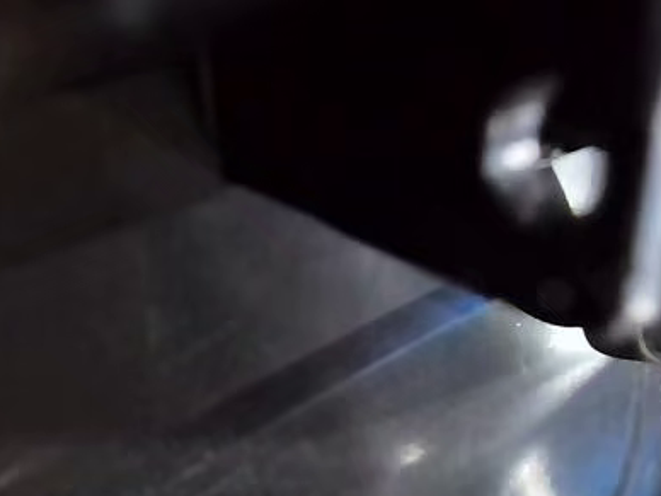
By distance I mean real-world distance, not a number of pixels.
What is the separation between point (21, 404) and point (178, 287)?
1.20 inches

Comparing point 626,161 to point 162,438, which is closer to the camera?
point 626,161

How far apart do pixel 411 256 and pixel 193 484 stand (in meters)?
0.061

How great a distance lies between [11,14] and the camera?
0.078 m

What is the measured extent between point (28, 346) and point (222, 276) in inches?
1.27

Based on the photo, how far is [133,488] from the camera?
94 millimetres

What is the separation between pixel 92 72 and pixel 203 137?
1.7 centimetres

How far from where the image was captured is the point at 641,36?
52mm

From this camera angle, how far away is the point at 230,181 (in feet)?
0.298

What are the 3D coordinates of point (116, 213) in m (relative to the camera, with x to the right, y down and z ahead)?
(-0.034, -0.005, 0.088)

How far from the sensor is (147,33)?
0.083 m

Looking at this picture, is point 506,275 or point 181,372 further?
point 181,372

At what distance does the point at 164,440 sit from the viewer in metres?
0.096

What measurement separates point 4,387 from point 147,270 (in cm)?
2.8

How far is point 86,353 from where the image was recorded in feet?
0.292

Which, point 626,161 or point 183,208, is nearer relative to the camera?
point 626,161

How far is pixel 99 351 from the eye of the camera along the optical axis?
0.295 feet

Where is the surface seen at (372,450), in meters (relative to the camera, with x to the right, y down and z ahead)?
(0.009, 0.045, 0.114)

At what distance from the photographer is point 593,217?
62 mm

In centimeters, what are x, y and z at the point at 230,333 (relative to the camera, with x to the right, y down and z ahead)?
(-1.9, 1.6, 9.9)
